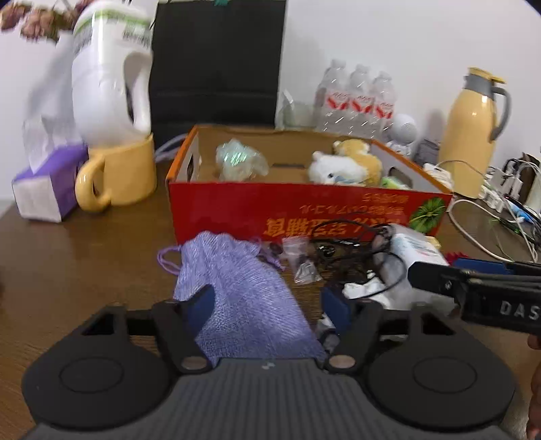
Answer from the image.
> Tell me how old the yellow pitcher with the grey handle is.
The photo can't show how old the pitcher is.
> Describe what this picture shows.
A black gripper reaches over a dark wooden table with a bluish-grey cloth, a red open box of assorted items, a yellow mug, a white jug and other clutter.
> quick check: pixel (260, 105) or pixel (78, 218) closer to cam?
pixel (78, 218)
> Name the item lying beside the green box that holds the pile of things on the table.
The box is red, not green; a bluish-grey cloth lies in front of it.
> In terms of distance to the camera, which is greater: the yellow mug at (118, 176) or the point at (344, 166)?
the point at (344, 166)
